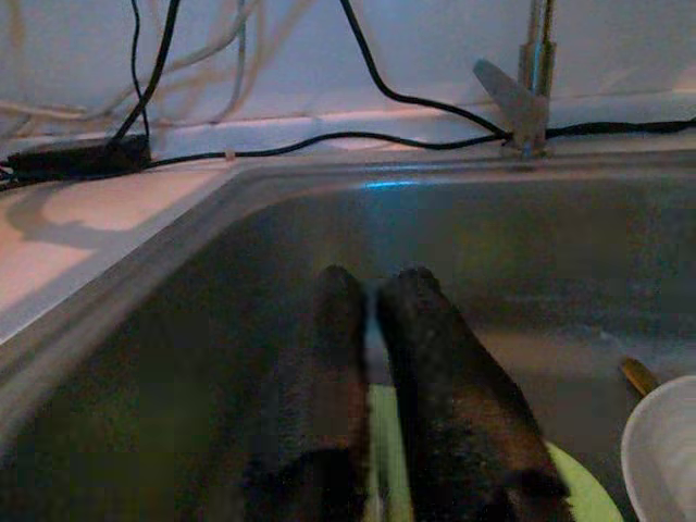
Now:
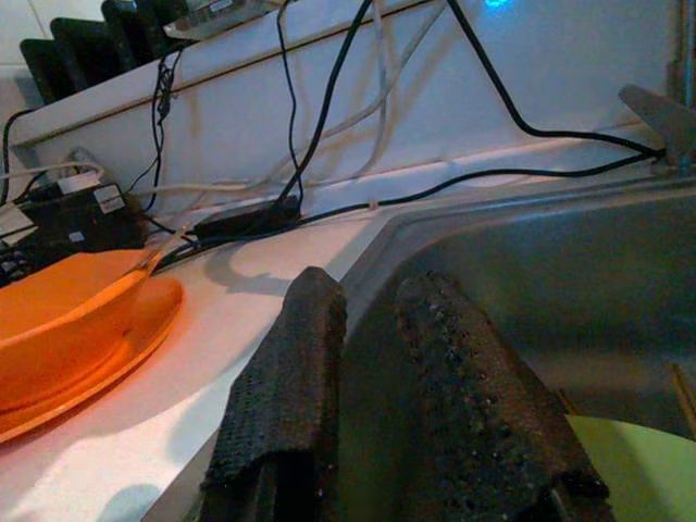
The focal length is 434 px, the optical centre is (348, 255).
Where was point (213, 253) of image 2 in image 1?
[31, 191]
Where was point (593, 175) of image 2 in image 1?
[450, 150]
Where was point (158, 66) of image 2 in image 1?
out of view
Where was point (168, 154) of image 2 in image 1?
out of view
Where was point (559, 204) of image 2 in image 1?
[411, 175]
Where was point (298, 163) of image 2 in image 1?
[146, 97]
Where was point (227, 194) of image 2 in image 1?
[61, 122]
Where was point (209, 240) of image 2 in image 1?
[28, 175]
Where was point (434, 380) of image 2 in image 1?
on the gripper
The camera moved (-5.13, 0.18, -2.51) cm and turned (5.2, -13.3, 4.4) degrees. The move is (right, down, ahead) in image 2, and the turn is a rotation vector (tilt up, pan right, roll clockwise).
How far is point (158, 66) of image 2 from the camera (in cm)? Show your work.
Same point in image 1: out of view, so can't triangulate
Estimated depth ≈ 52.6 cm
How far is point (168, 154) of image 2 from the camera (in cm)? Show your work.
Same point in image 1: out of view, so can't triangulate
Estimated depth ≈ 61.1 cm
